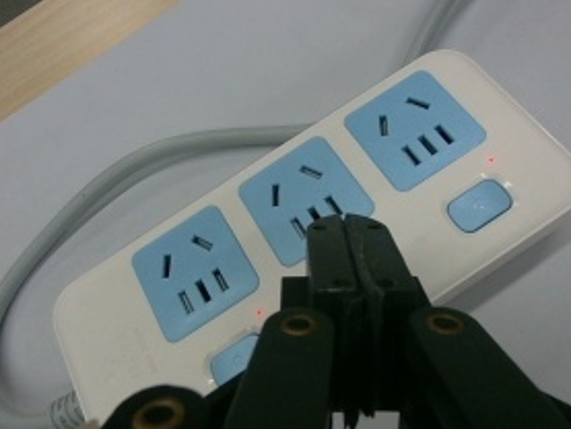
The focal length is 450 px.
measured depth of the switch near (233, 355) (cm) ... 13.2
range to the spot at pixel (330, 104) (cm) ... 19.2
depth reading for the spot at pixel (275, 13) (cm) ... 21.9
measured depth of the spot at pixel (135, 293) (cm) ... 14.6
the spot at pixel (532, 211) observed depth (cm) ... 12.7
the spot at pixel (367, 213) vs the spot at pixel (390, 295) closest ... spot at pixel (390, 295)
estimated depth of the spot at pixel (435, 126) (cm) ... 14.3
